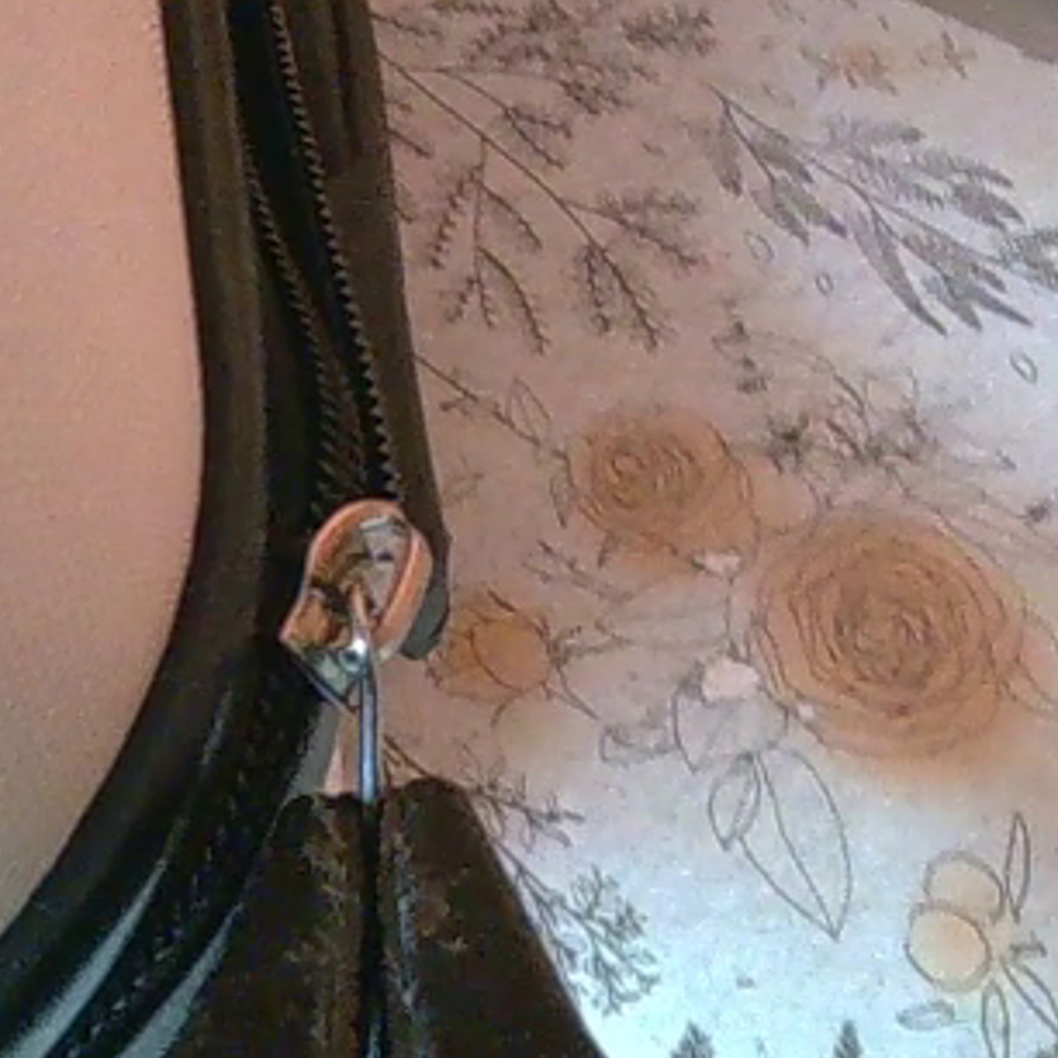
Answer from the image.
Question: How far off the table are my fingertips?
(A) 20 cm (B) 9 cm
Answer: B

